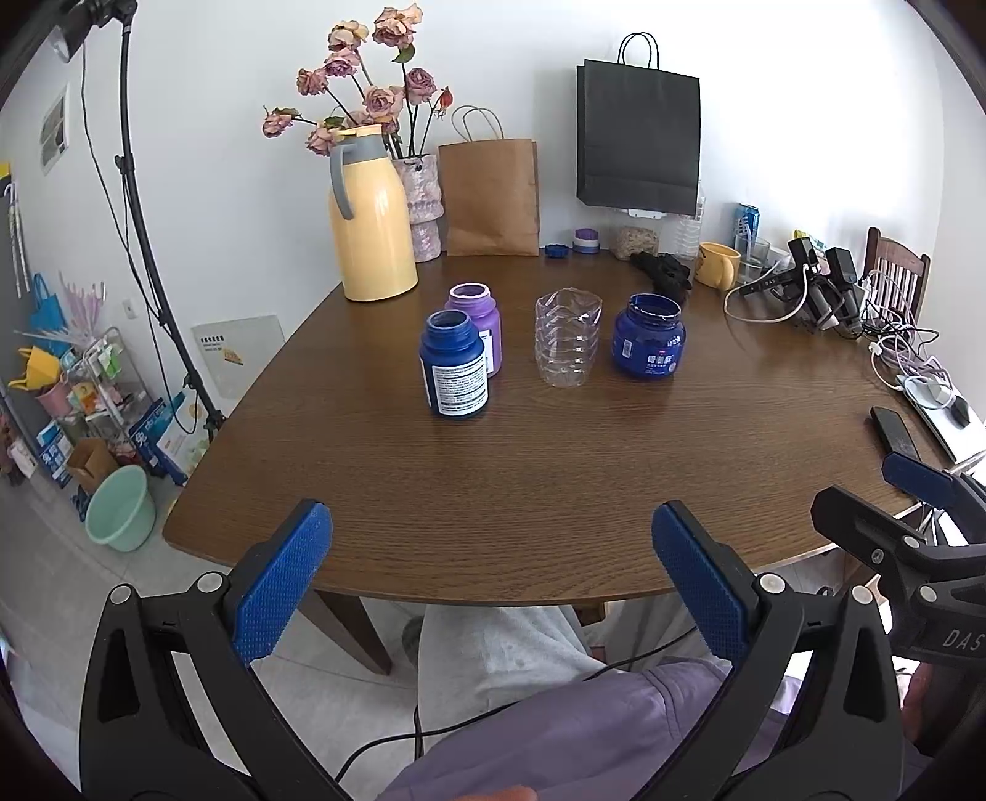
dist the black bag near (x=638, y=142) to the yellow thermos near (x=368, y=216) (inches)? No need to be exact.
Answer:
about 21 inches
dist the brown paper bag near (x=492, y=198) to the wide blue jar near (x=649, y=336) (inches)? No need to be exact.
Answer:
about 21 inches
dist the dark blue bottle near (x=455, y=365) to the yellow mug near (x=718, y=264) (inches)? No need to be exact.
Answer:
about 23 inches
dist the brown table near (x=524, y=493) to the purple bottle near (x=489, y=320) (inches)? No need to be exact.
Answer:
about 7 inches
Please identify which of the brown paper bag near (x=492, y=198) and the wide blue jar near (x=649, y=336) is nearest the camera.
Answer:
the wide blue jar
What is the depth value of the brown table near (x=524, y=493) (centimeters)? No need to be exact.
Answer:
about 31 centimeters
